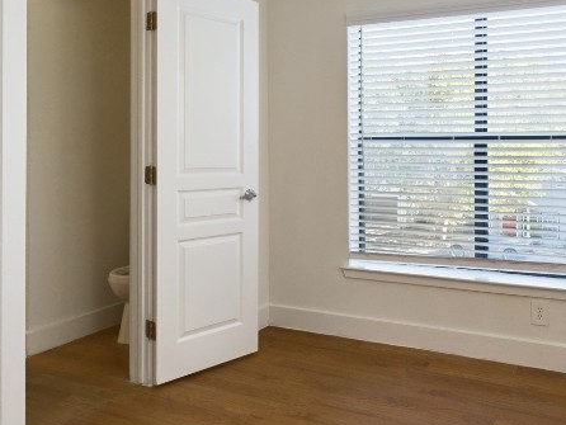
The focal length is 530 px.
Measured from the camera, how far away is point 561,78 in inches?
107

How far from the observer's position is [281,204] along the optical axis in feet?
12.5

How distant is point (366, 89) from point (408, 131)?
1.37 ft

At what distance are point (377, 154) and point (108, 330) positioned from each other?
2.27 m

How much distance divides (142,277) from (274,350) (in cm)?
97

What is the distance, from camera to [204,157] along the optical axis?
3.06m

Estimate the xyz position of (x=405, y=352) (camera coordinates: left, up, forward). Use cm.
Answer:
(-79, -86, 328)

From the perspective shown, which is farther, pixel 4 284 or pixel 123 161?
pixel 123 161

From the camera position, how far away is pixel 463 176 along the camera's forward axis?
10.2ft

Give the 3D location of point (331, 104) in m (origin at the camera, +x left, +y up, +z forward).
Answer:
(-0.35, 0.74, 3.53)

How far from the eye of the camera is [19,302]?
95.2 inches

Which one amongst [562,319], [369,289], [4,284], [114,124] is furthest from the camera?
[114,124]

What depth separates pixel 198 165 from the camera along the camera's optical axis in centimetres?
304

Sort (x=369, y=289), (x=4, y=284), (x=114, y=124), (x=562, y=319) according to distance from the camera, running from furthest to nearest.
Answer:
(x=114, y=124)
(x=369, y=289)
(x=562, y=319)
(x=4, y=284)

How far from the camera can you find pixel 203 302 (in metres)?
3.10

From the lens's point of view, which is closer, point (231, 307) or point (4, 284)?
point (4, 284)

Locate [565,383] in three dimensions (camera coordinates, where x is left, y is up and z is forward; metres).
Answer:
(-1.52, -0.91, 2.69)

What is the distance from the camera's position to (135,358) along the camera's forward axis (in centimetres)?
303

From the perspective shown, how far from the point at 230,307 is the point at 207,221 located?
1.77ft

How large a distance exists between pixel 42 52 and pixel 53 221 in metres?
1.10

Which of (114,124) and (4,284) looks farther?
(114,124)

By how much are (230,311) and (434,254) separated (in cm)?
129

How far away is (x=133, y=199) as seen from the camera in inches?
118
